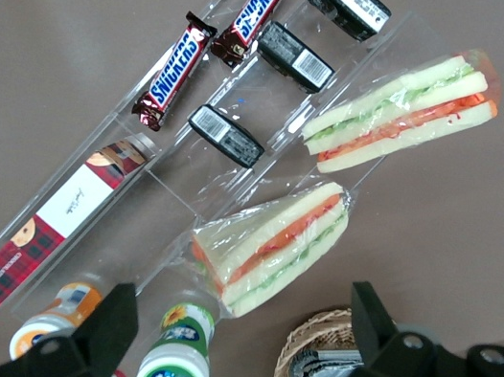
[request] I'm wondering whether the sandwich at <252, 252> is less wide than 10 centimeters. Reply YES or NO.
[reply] YES
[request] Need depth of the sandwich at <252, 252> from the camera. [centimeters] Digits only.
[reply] 25.6
